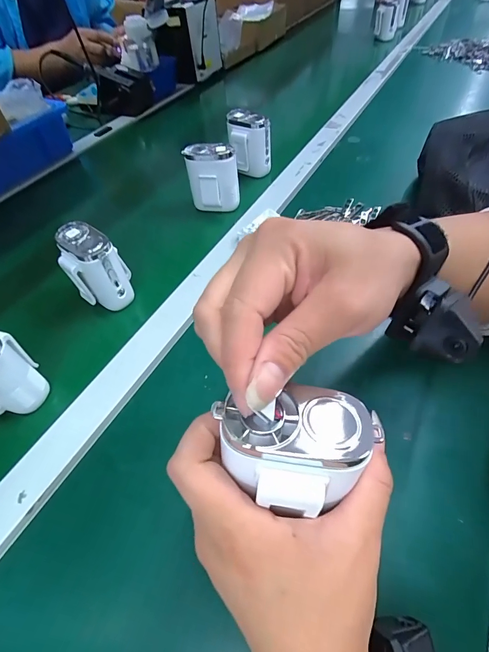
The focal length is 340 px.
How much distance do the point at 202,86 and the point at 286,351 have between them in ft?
3.287

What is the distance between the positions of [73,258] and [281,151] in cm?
126.1

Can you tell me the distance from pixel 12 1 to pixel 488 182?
4.057ft

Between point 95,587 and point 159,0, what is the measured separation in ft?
3.294

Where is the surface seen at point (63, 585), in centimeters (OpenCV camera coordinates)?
(-12.0, 17.2, 22.4)

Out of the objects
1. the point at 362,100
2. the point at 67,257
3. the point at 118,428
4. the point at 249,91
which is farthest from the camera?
the point at 249,91

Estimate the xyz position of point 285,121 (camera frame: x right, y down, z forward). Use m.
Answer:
(0.153, -0.762, 1.263)

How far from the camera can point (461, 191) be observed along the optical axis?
0.370m

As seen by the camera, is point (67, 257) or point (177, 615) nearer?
point (177, 615)

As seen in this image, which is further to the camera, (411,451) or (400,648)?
(411,451)

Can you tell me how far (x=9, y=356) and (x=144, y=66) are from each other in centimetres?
78.5

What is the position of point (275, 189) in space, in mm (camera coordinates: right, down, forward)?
(48, -211, 525)

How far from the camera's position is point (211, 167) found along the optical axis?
0.446 m

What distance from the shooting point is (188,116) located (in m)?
0.818

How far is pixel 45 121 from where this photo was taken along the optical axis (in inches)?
23.02

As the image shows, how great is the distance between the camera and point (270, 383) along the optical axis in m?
0.138

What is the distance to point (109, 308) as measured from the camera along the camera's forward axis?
0.390 m

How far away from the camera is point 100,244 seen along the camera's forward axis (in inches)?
13.32

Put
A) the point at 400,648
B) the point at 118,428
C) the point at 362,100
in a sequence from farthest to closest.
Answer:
the point at 362,100
the point at 118,428
the point at 400,648

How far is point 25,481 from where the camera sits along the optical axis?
27.0cm

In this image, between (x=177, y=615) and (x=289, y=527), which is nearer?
(x=289, y=527)

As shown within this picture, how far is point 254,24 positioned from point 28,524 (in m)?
1.264

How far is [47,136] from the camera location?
60.3 cm
